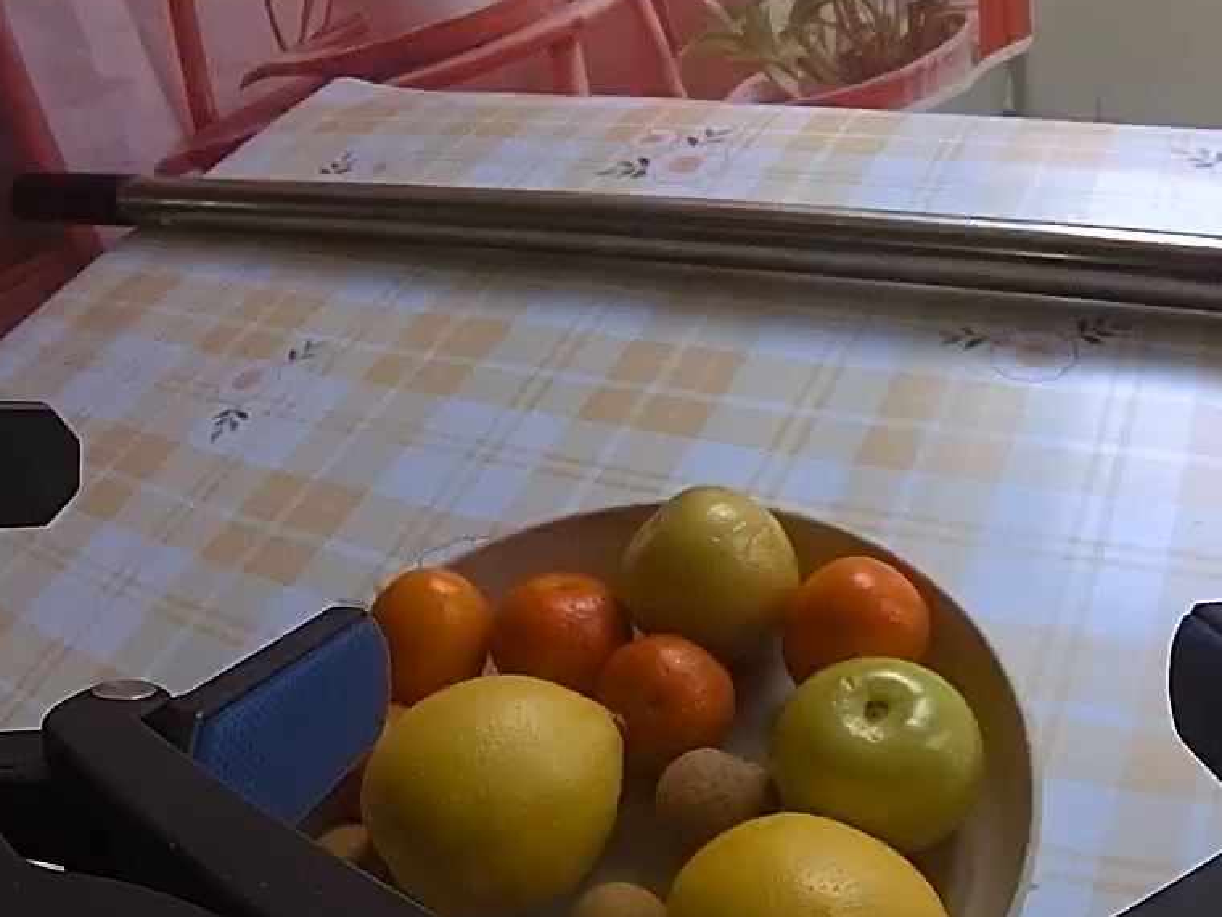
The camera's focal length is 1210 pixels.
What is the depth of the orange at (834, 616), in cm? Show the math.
Actual size ≈ 3.5 cm
Opposite edges: (784, 626), (925, 600)
Size in the image = sqrt((925 - 784)^2 + (626 - 600)^2) = 143 px
Depth = focal length * actual size / size in the image = 1210 * 3.5 / 143 = 29.6 cm
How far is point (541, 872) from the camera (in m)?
0.236
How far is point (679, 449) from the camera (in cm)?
40.1
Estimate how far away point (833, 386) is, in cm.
41.8
